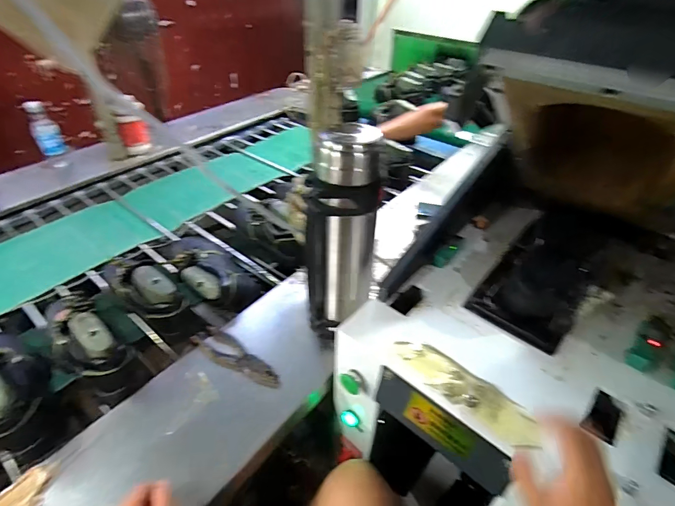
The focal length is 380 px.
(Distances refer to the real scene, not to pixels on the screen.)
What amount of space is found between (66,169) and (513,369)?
1.583 m

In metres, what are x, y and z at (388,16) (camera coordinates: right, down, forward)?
(0.312, -1.451, 2.329)

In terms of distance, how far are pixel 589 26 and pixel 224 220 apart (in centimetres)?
96.9

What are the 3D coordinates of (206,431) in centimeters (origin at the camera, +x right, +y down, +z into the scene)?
(-21.4, 29.2, 62.1)

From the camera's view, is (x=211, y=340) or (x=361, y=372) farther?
(x=211, y=340)

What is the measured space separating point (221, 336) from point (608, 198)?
2.679 ft

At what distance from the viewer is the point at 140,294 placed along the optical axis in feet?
2.470

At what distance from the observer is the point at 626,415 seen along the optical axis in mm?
498

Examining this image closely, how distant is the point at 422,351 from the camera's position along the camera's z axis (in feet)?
1.876

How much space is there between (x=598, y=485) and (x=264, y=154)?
4.970ft

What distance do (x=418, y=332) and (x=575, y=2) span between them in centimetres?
45.9

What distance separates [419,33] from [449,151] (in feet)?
4.009

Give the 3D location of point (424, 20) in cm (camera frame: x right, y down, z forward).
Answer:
(52.2, -139.8, 228.0)

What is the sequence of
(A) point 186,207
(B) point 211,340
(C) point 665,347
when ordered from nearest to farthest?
(C) point 665,347
(B) point 211,340
(A) point 186,207

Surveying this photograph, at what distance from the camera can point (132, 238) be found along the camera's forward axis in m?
1.142

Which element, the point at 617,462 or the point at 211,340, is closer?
the point at 617,462

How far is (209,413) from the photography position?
643mm

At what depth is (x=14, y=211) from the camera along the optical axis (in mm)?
1180

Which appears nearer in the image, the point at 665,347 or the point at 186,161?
the point at 665,347

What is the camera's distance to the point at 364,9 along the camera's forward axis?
2.444m

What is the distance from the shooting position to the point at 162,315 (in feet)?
2.456

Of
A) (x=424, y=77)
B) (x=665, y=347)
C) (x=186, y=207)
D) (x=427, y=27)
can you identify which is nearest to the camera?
(x=665, y=347)

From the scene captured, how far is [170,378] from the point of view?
68.4 cm
